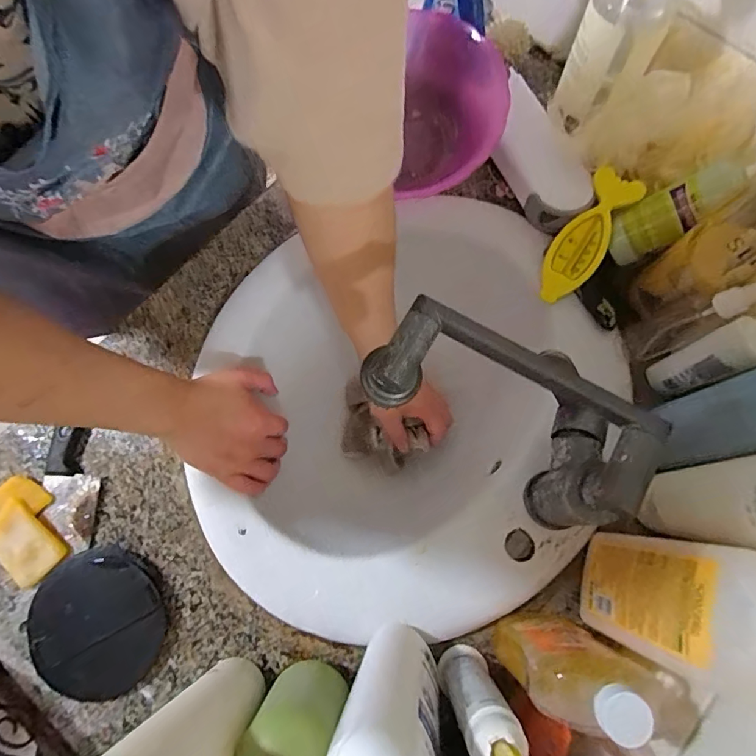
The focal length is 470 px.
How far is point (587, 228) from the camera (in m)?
0.49
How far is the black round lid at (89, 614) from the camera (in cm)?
43.2
